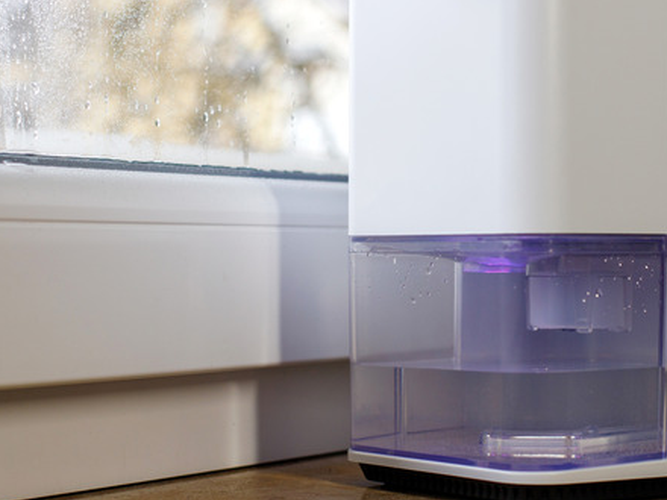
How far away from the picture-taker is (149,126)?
2.16ft

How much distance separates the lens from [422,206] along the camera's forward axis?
0.58 meters

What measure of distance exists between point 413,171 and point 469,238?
49 millimetres

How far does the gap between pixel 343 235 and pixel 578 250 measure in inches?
8.3

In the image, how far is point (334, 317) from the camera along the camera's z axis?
2.39 ft

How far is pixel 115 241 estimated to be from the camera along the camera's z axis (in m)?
0.60

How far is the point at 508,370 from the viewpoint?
55 centimetres

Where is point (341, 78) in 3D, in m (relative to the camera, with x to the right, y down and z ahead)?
(0.01, -0.12, 0.79)

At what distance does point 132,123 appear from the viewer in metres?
0.65

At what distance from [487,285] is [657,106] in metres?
0.12

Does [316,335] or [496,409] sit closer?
[496,409]

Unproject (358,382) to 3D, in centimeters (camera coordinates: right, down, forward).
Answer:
(1, 7, 63)

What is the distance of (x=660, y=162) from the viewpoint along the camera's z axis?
1.86ft

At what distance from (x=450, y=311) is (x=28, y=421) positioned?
0.72 feet

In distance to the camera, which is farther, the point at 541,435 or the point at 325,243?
the point at 325,243

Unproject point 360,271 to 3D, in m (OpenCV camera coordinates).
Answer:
(0.01, 0.01, 0.63)

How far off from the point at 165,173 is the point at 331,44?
0.19 meters

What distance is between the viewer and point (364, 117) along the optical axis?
0.62m

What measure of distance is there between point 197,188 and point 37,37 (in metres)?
0.12

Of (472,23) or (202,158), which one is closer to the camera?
(472,23)

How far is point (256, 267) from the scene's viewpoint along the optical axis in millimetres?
677
